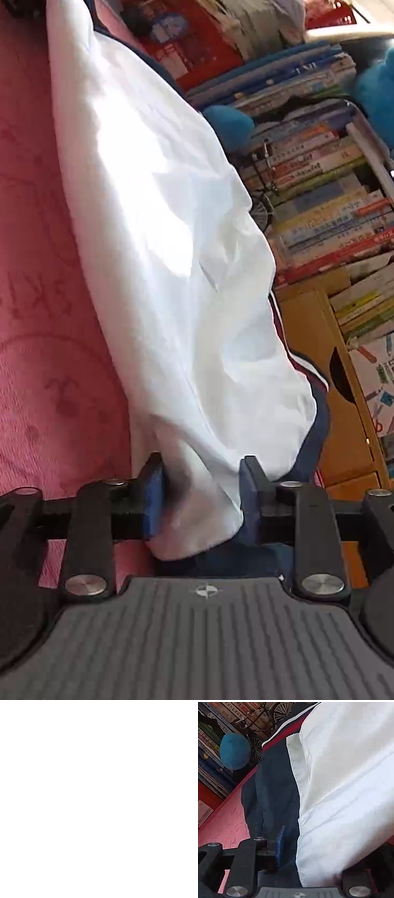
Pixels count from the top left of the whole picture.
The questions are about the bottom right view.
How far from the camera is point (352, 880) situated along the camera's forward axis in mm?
68

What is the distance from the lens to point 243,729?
0.434 meters

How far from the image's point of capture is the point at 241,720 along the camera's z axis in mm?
424

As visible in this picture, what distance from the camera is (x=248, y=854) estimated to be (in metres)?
0.089

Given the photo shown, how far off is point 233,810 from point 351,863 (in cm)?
33.7

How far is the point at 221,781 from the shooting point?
0.443m

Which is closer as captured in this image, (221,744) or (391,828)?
(391,828)

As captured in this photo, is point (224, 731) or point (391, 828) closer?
point (391, 828)

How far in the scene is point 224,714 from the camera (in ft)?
1.371

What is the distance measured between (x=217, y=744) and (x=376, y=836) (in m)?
0.417

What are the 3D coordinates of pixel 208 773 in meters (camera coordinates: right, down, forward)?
(-0.193, -0.055, 0.429)

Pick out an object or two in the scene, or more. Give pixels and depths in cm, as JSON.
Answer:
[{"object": "small bicycle model", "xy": [269, 719], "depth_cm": 43.7}]

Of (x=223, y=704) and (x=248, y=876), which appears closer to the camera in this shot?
(x=248, y=876)

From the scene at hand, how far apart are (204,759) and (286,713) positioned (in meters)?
0.209

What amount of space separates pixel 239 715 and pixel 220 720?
0.142ft

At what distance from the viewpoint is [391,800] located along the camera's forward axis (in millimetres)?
79

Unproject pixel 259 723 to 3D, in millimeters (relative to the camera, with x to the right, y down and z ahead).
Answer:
(-82, -170, 443)

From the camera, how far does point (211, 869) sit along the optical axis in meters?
0.077
